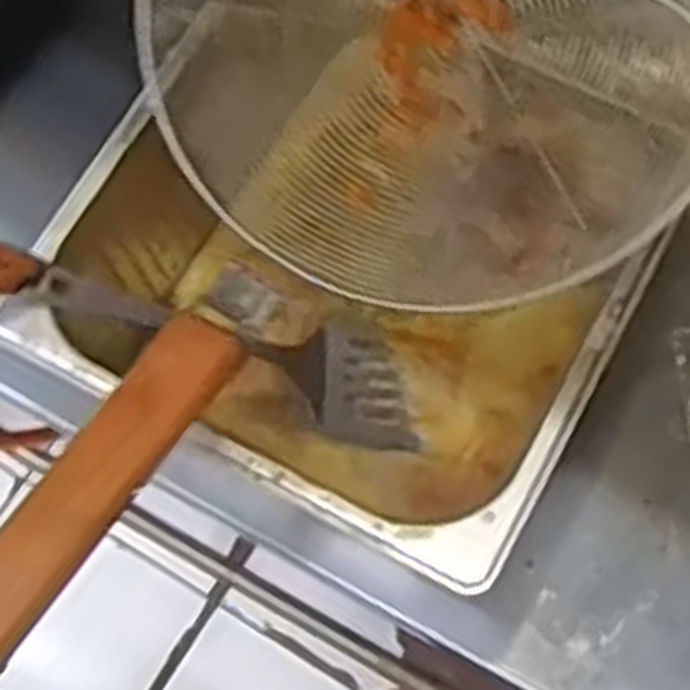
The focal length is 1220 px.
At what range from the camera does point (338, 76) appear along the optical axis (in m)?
0.741

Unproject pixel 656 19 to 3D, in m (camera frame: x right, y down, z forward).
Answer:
(0.145, -0.151, 0.553)

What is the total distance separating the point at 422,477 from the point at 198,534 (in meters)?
0.927

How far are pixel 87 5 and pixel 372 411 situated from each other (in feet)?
1.258

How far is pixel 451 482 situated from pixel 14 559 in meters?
0.262

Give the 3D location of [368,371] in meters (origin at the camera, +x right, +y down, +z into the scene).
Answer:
(0.013, 0.014, 0.682)

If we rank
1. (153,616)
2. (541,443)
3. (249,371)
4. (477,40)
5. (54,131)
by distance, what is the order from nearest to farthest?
(541,443) < (477,40) < (249,371) < (54,131) < (153,616)

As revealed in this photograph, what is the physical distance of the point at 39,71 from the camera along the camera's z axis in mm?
868

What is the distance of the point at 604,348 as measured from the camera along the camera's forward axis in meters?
0.549

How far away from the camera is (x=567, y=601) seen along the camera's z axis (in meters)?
0.655

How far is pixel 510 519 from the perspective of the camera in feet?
1.727

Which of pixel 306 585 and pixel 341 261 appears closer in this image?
pixel 341 261

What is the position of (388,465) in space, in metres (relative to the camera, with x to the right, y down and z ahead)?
(0.024, 0.065, 0.660)

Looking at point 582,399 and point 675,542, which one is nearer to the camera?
point 582,399

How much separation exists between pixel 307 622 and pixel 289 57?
93.3cm

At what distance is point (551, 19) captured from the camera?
1.928ft

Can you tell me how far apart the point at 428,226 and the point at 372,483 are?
0.503 feet

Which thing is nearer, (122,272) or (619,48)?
(619,48)

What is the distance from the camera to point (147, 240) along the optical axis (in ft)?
2.129

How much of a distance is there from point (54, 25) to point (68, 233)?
1.030 feet

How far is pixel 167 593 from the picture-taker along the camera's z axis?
1527 millimetres

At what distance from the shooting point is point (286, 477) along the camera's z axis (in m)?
0.547

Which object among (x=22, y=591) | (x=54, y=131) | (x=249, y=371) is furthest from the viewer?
(x=54, y=131)
